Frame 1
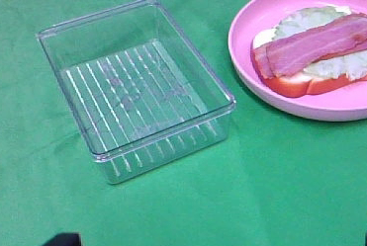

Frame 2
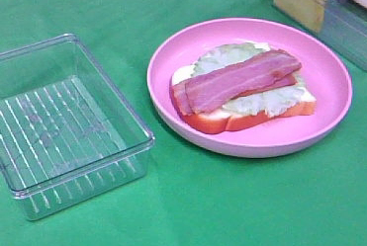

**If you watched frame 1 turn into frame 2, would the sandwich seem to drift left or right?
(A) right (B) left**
(B) left

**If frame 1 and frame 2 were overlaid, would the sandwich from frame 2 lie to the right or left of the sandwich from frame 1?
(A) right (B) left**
(B) left

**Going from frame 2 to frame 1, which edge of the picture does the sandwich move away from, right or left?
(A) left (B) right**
(A) left

